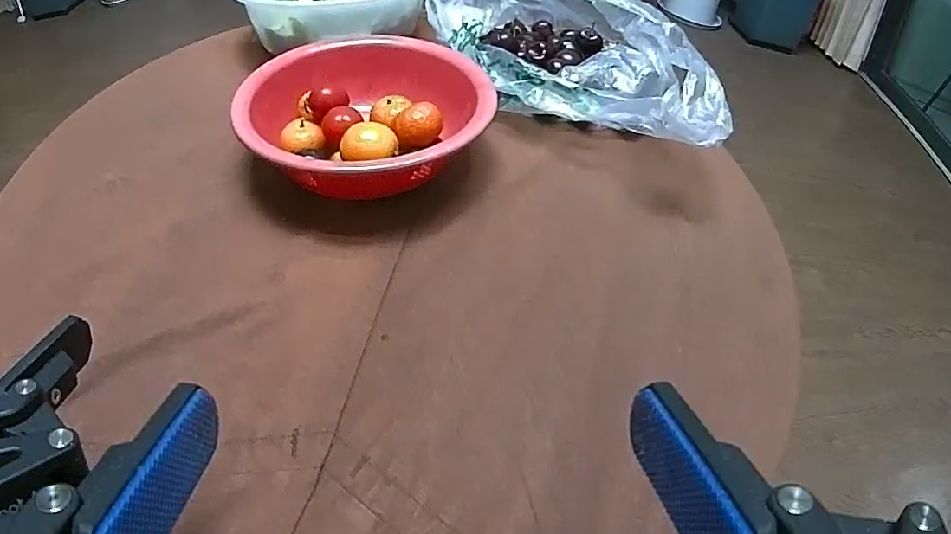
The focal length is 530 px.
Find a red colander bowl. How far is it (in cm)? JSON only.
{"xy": [369, 67], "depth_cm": 45.0}
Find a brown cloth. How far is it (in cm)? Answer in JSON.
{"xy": [422, 516], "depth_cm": 22.7}
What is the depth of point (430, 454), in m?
0.25
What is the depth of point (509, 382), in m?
0.28
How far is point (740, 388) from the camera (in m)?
0.27
